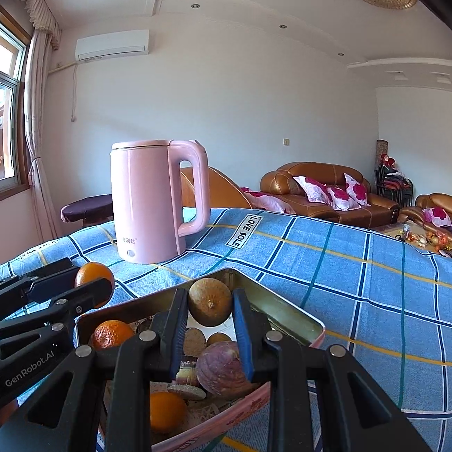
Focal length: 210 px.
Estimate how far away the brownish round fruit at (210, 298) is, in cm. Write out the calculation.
True size ≈ 2.7 cm
Endpoints: (210, 277), (210, 326)
Size in pixels = 326 - 277 = 49 px
Distance from the camera = focal length * true size / size in pixels = 210 * 2.7 / 49 = 11.6 cm
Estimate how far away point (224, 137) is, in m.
2.21
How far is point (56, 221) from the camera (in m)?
1.71
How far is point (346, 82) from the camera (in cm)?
230.6
